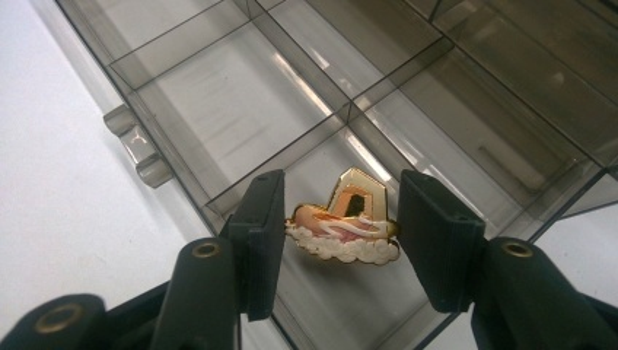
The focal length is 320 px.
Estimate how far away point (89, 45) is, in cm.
15.0
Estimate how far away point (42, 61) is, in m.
0.146
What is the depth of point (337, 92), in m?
0.143
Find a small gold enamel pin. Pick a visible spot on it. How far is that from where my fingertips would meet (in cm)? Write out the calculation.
Where the fingertips would meet: at (333, 193), depth ≈ 11.2 cm
Small gold enamel pin: at (346, 229), depth ≈ 8.5 cm
Ahead = object depth − fingertip depth = 8.5 − 11.2 = -2.7 cm
Right of the fingertips ≈ 0.1 cm
Down from the fingertips ≈ 0.8 cm
Total distance = √(ahead² + right² + down²) = √((-2.7)² + 0.1² + 0.8²) = 2.8 cm
